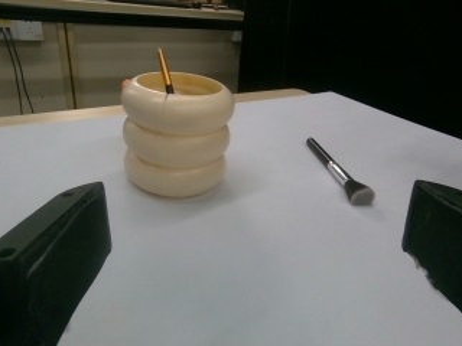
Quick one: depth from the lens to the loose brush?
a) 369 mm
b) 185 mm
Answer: a)
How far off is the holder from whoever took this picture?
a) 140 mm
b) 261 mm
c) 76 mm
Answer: b)
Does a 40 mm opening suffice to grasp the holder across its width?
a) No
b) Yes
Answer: a)
